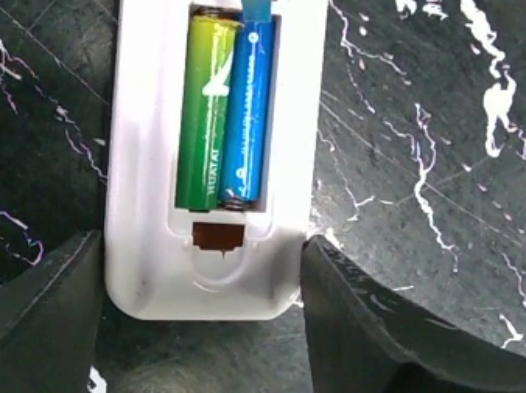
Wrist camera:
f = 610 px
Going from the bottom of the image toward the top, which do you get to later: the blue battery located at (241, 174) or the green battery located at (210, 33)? The green battery.
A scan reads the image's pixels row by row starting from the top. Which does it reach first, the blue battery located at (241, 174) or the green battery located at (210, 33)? The green battery.
